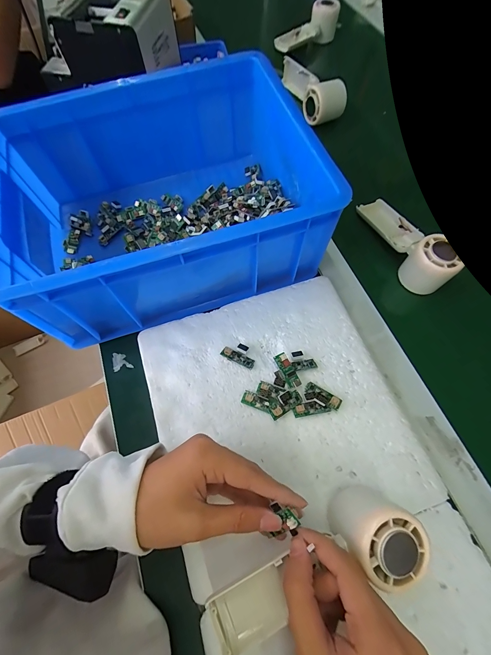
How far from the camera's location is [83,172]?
0.445 meters

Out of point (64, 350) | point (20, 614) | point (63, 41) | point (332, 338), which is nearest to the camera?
point (20, 614)

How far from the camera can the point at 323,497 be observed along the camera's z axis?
10.37 inches

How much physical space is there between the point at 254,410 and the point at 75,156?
16.67 inches

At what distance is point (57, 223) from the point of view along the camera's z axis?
40.4 centimetres

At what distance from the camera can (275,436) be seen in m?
0.288

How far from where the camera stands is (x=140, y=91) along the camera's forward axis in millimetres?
348

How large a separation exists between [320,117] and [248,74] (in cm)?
18.6

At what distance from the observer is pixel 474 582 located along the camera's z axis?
9.30 inches

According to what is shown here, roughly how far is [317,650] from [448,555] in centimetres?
16.1

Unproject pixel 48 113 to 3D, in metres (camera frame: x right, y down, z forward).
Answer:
(-0.223, -0.241, 0.333)

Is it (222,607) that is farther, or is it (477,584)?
(477,584)

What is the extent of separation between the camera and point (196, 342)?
1.101ft

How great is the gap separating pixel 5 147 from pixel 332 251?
1.331 ft

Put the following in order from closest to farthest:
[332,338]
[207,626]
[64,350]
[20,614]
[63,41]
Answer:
[20,614]
[207,626]
[332,338]
[63,41]
[64,350]

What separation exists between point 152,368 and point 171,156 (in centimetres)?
34.9

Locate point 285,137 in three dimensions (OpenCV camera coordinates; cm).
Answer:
(4.9, -22.8, 35.7)

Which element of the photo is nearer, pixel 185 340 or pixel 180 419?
pixel 180 419

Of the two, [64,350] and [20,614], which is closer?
[20,614]

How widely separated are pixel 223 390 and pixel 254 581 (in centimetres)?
16.3

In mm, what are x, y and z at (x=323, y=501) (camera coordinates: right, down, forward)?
(73, 164, 261)

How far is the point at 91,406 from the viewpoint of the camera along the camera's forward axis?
2.469 feet

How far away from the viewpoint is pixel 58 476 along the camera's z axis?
233mm
